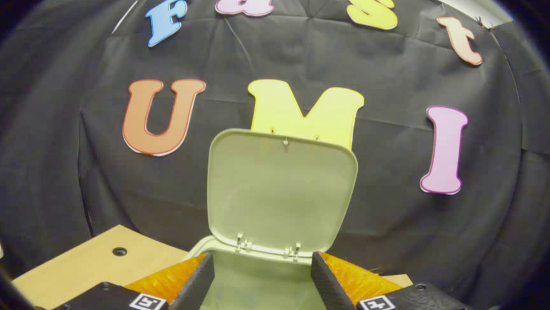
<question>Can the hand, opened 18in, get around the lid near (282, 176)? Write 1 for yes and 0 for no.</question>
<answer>1</answer>
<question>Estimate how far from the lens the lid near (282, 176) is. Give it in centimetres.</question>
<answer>approx. 25.6cm</answer>
